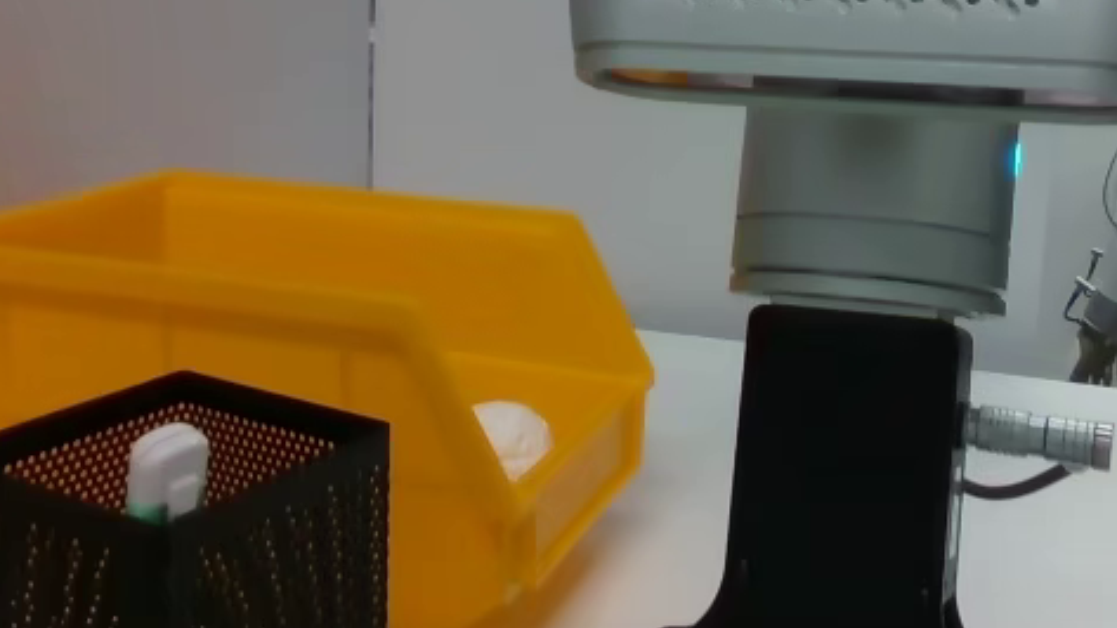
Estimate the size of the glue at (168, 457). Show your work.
Real size ≈ 2.0 cm
Endpoints: (165, 521), (170, 422)
Apparent size = √((170 - 165)² + (521 - 422)²) = 99 px
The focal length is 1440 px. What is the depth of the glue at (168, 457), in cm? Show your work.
Distance = focal length × real size / apparent size = 1440 × 2.0 / 99 = 29.1 cm
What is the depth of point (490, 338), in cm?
56.6
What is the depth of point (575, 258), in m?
0.551
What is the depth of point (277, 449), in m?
0.372
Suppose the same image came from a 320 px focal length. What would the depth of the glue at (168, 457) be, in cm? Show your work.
Distance = focal length × real size / apparent size = 320 × 2.0 / 99 = 6.5 cm
